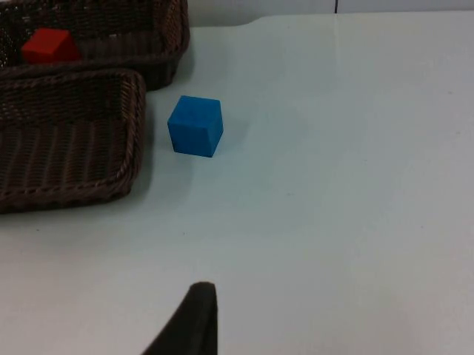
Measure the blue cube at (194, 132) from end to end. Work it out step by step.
True size ≈ 6.7 cm
Opposite edges: (191, 154), (199, 97)
Apparent size = √((199 − 191)² + (154 − 97)²) = 58 px
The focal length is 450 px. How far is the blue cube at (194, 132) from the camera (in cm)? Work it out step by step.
Depth = focal length × true size / apparent size = 450 × 6.7 / 58 = 52.0 cm
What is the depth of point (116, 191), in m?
0.45
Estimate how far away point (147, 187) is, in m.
0.52
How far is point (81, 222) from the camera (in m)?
0.49
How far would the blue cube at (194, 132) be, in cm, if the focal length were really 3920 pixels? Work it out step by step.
Depth = focal length × true size / apparent size = 3920 × 6.7 / 58 = 452.8 cm
